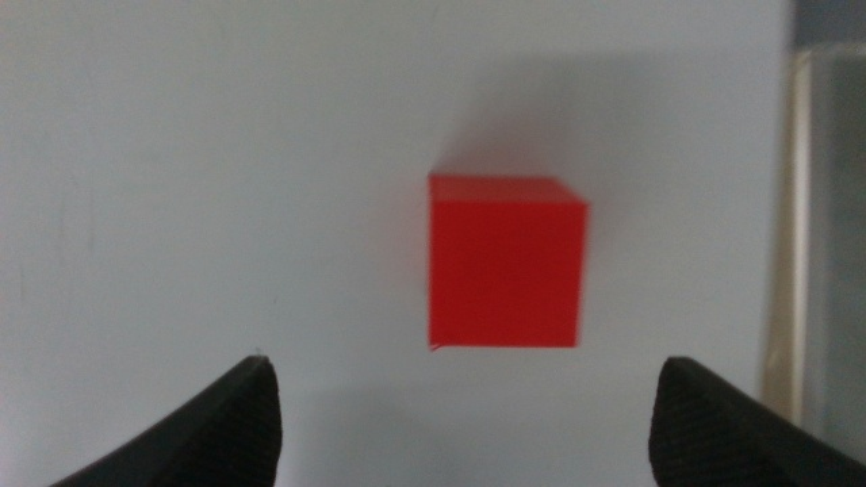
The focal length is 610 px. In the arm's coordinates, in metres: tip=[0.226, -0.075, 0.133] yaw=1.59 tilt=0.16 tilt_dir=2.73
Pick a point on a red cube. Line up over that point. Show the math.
Red cube: pixel (505, 261)
Going straight down, the gripper lands at: (437, 303)
Gap right in the image ≈ 0.020 m
Gap up in the image ≈ 0.013 m
Image right, in the arm's axes = (cos(yaw), sin(yaw)) = (cos(1.59), sin(1.59)) = (-0.019, 1.000)
Image up, in the arm's axes = (-sin(yaw), cos(yaw)) = (-1.000, -0.019)
Move = gap right × image right + gap up × image up = 0.020 × (-0.019, 1.000) + 0.013 × (-1.000, -0.019) = (-0.013, 0.020) m
Target = tip + move = (0.226, -0.075) + (-0.013, 0.020) = (0.213, -0.055) m
Length of the move = √((-0.013)² + 0.020²) = 0.024 m
Lined up to begin with (within 0.02 m)? 0.024 ≥ 0.02, so no
